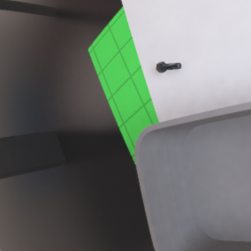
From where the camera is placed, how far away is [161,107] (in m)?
0.351

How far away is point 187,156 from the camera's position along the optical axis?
0.321 meters

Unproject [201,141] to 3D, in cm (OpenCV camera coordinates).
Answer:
(8.6, 1.8, 30.7)

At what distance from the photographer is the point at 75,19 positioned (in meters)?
1.675

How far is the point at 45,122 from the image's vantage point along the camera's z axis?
200.5 cm

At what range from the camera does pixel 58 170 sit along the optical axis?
6.304ft

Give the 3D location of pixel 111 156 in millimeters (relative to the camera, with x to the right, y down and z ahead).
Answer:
(-73, 162, 1457)

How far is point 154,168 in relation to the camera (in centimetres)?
28.0

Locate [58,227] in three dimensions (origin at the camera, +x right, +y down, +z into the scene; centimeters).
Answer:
(-55.4, 76.1, 203.6)

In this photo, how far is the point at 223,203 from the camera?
0.289 meters

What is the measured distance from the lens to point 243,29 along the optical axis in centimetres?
26.4

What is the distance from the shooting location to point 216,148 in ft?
0.959
